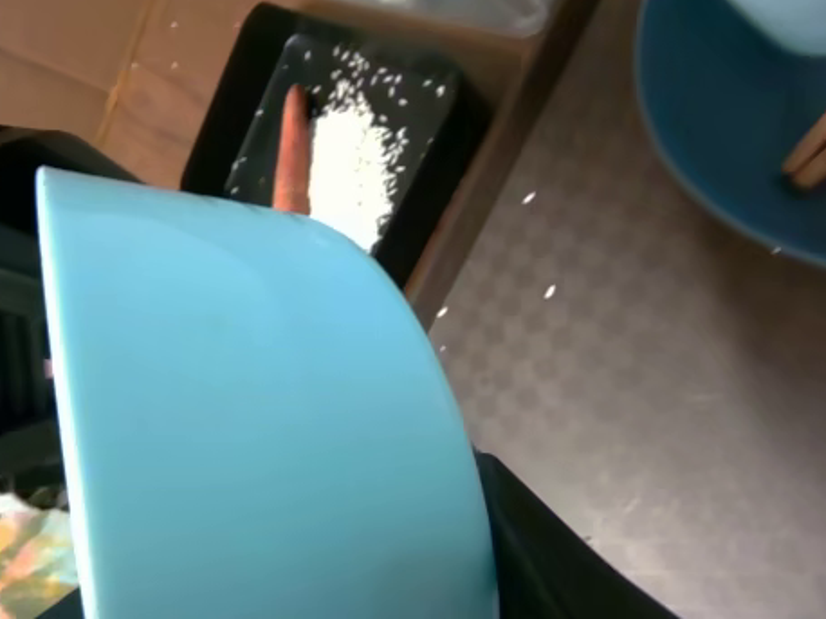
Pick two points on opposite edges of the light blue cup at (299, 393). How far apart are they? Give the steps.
Actual size ≈ 4.6 cm
Endpoints: (58, 393), (449, 393)
Size in pixels = 449 - 58 = 391 px
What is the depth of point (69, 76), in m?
0.764
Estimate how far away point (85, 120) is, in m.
0.793
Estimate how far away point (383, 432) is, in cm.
7.0
